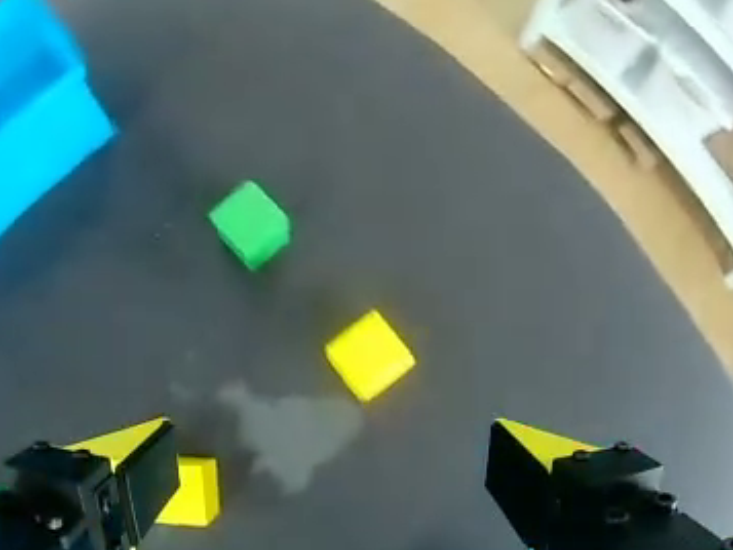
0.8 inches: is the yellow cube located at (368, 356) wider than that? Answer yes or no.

Yes

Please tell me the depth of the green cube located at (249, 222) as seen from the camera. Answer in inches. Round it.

8 inches

